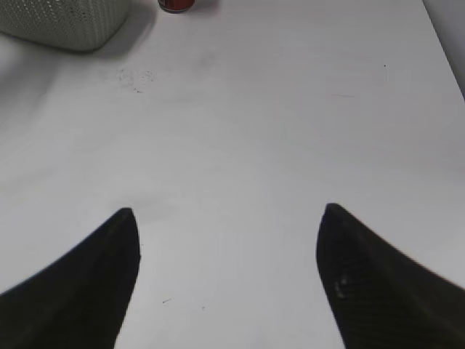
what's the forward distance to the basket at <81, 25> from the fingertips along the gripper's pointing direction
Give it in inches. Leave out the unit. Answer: 14
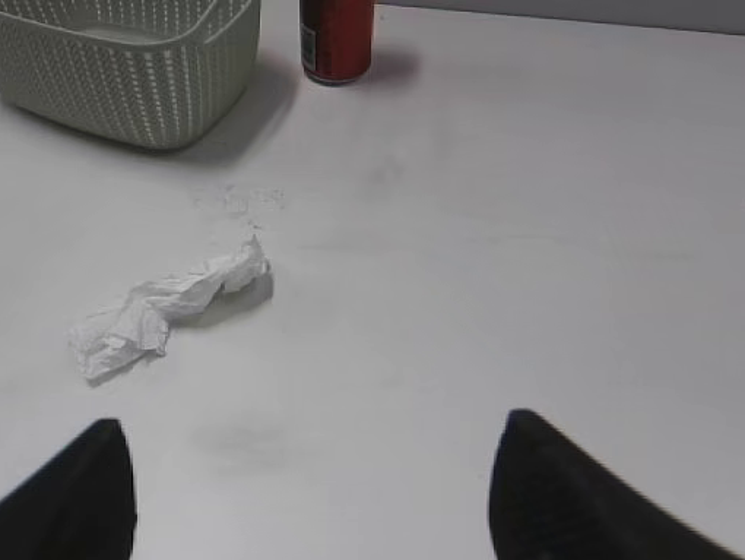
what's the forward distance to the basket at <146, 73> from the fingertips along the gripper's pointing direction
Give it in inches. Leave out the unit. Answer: 14
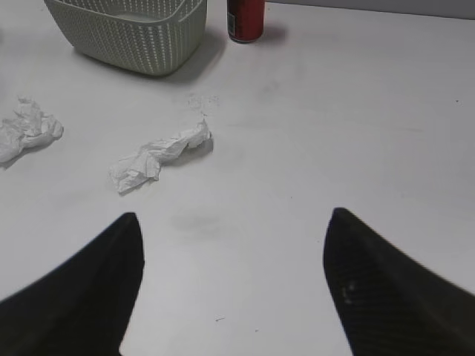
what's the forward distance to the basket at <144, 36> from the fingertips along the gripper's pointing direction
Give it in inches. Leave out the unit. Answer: 15
